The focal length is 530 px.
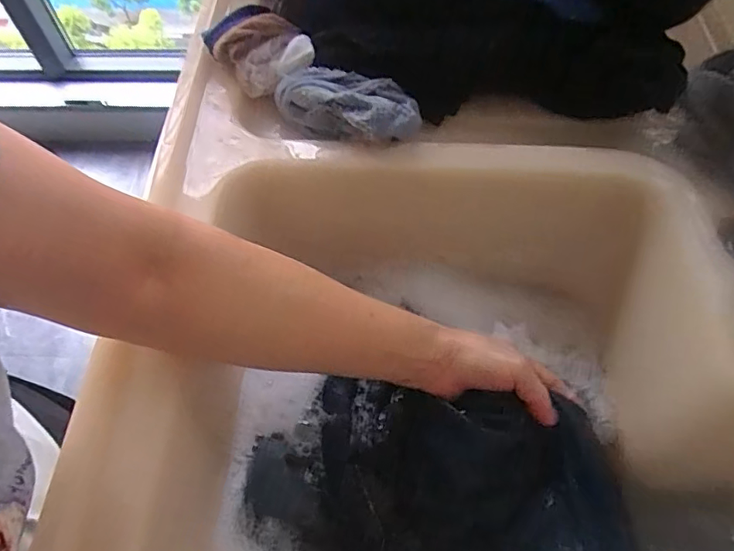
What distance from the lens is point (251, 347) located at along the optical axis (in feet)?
1.107

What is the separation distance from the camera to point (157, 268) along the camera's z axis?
0.286 meters

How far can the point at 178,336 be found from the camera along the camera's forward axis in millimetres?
311

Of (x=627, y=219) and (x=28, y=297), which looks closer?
(x=28, y=297)

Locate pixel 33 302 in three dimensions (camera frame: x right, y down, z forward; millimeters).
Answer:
(-161, 13, 256)

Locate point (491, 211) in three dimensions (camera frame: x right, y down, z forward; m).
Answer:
(0.109, -0.056, 0.463)

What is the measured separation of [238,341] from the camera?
33.1 centimetres

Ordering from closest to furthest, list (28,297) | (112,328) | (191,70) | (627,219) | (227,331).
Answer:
(28,297), (112,328), (227,331), (627,219), (191,70)

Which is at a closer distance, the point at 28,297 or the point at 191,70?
the point at 28,297

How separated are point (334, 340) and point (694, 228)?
309 mm

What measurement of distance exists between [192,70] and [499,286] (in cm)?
35.4

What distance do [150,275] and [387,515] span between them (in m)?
0.249

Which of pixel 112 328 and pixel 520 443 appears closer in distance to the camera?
pixel 112 328

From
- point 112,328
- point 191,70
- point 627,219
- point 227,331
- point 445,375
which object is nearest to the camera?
point 112,328

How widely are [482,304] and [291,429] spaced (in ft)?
0.720

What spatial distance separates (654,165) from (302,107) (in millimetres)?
298

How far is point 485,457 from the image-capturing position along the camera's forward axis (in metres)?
0.398

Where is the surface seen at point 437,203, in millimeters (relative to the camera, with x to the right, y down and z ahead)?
(62, -63, 465)

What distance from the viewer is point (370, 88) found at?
438mm

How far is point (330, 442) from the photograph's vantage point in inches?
16.57

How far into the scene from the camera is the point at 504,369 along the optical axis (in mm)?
398

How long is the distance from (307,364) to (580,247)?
0.268m

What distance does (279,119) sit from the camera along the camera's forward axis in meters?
0.465
